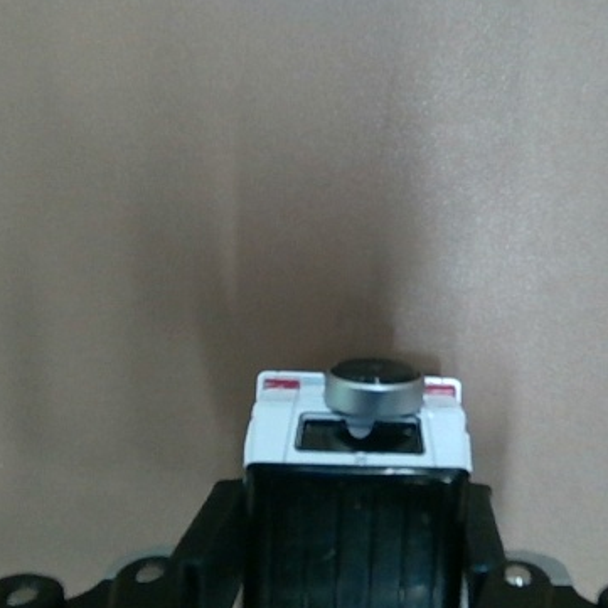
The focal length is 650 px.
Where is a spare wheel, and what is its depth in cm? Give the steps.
Location: (373, 381)
Opposite edges: (325, 397), (421, 397)
Size in the image = 421 − 325 = 96 px
Real size ≈ 2.0 cm
Distance from the camera = focal length × real size ÷ size in the image = 650 × 2.0 ÷ 96 = 13.5 cm
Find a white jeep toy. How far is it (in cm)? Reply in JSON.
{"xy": [357, 543], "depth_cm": 12.6}
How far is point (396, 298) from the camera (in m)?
0.175
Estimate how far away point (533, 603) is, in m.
0.108
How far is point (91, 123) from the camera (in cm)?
16.5
